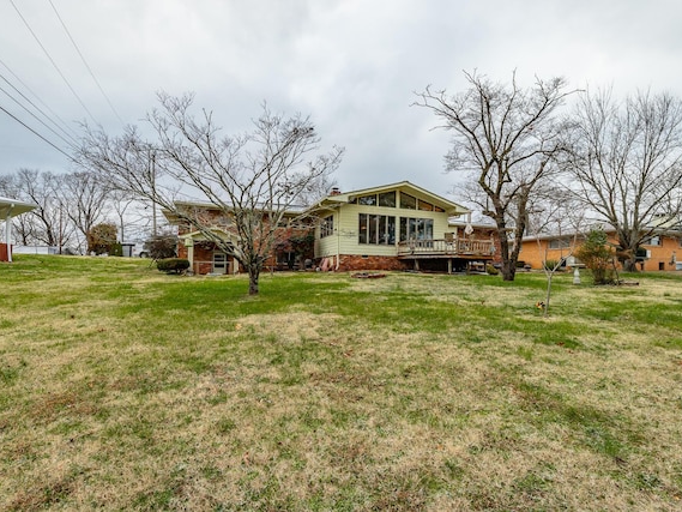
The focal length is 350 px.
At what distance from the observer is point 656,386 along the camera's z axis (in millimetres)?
3450

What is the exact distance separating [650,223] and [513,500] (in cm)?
2723

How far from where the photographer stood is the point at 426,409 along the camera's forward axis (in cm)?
307

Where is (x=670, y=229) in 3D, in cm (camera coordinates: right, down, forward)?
(1826, -146, 1863)

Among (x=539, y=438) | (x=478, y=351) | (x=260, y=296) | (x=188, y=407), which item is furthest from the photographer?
(x=260, y=296)

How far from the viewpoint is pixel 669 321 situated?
598cm

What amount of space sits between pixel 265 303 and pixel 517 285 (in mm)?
8730

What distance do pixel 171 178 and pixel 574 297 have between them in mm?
11089

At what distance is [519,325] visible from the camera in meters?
5.79

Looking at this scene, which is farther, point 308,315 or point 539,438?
point 308,315

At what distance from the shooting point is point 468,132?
14.8m

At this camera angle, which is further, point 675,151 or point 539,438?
point 675,151

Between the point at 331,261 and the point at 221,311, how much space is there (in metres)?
12.3

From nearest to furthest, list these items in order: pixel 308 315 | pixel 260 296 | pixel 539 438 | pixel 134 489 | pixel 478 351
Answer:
1. pixel 134 489
2. pixel 539 438
3. pixel 478 351
4. pixel 308 315
5. pixel 260 296

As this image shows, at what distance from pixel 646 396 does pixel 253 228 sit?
28.2 feet

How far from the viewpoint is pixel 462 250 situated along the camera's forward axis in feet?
56.5

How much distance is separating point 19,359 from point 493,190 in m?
16.6

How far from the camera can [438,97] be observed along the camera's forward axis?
46.0 ft

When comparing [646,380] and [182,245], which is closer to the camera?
[646,380]

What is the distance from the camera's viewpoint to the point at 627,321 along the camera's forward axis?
19.8ft

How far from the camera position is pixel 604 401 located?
3.18 metres

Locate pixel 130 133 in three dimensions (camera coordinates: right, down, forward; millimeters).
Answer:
(-5479, -3182, 9126)

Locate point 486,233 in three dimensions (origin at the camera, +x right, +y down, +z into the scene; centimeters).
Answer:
(1178, -185, 2768)
